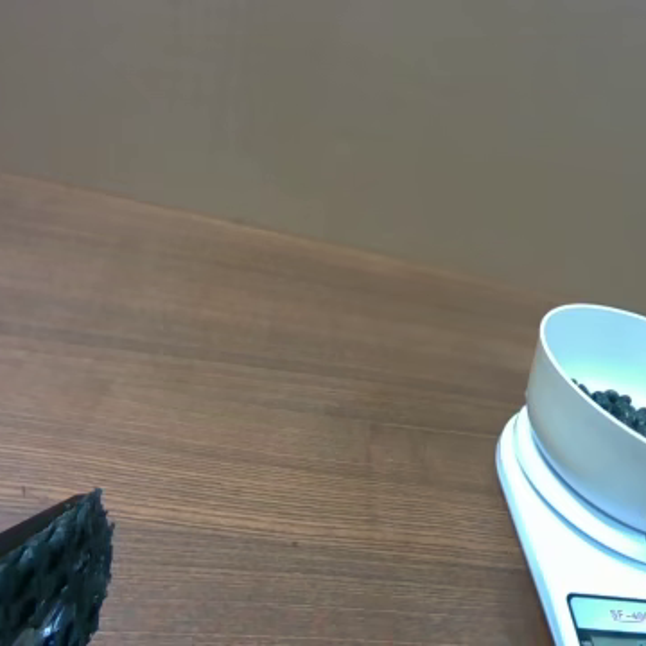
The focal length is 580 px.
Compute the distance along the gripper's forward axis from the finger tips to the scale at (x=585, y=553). 153 millimetres
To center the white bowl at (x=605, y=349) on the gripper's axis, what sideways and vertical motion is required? Right 146 millimetres; down 123 millimetres
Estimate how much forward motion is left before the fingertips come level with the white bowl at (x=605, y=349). 289 millimetres
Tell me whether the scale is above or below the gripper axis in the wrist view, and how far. Down 173 millimetres
